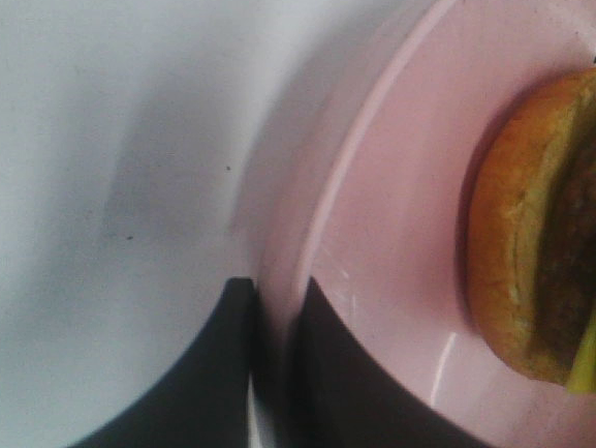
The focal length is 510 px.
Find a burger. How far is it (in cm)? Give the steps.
Position in the image: (534, 241)
Opposite edges: (530, 95), (530, 378)
Apparent span = 378 - 95 = 283 px
Real span ≈ 8.3 cm
Distance = focal length × real span / apparent span = 510 × 8.3 / 283 = 15.0 cm
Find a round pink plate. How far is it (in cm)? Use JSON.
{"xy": [379, 262], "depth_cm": 14.4}
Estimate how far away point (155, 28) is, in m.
0.138
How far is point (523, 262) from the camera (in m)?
0.145
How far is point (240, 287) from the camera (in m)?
0.110
